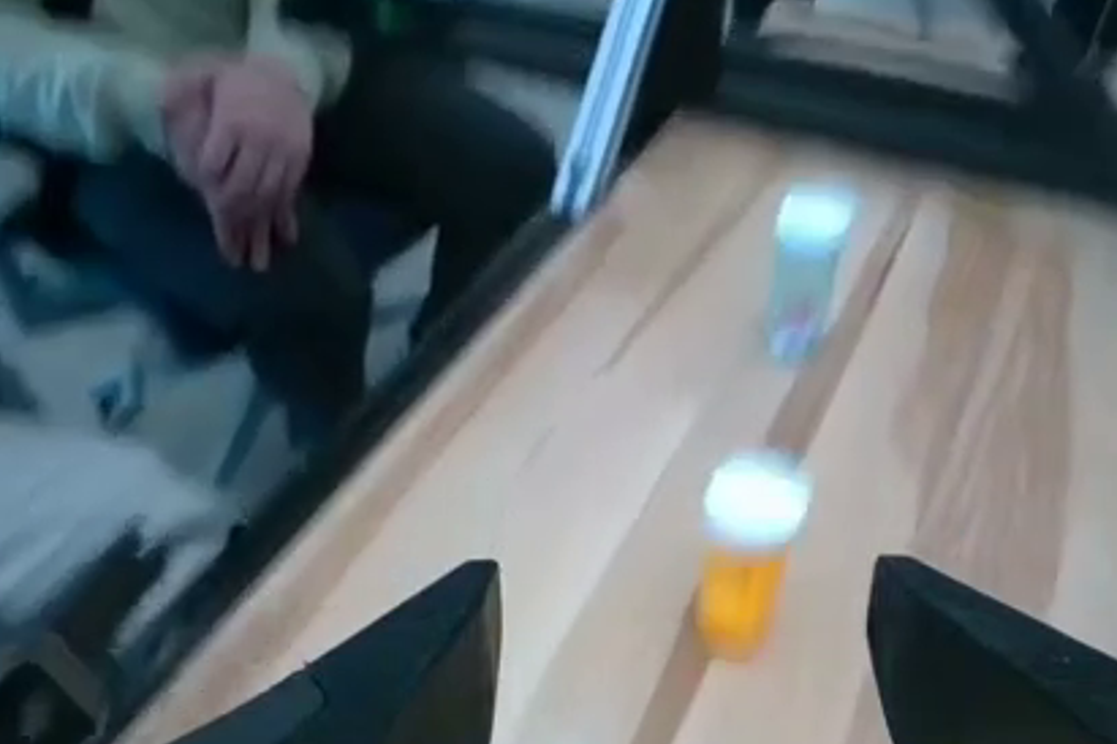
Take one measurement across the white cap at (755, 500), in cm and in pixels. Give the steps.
Physical size ≈ 2.7 cm
Opposite edges: (705, 500), (808, 500)
Size in the image = 808 - 705 = 103 px
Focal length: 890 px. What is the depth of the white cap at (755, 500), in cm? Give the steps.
Depth = focal length × physical size / size in the image = 890 × 2.7 / 103 = 23.3 cm
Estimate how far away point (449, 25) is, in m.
0.537
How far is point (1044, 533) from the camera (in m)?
0.299
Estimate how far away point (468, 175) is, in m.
0.951
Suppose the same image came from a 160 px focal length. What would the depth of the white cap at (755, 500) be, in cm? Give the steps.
Depth = focal length × physical size / size in the image = 160 × 2.7 / 103 = 4.2 cm
